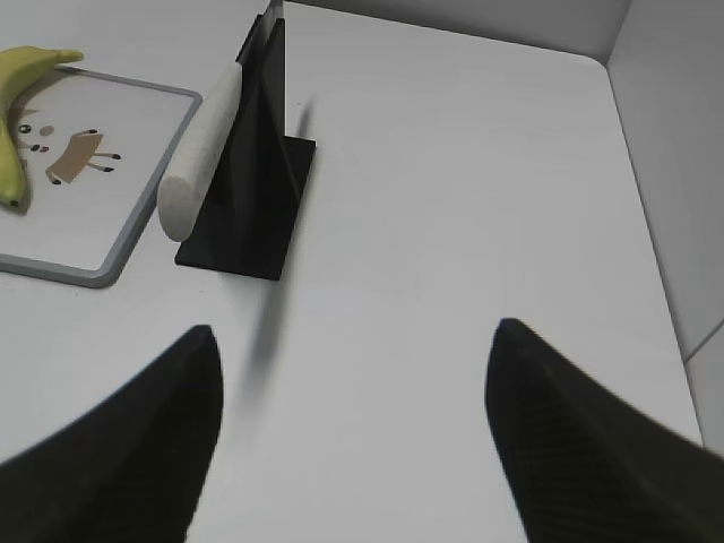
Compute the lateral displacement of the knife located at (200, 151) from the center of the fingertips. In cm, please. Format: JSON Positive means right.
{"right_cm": -7.6}
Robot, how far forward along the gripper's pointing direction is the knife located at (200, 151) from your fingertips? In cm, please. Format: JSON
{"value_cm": 17.7}
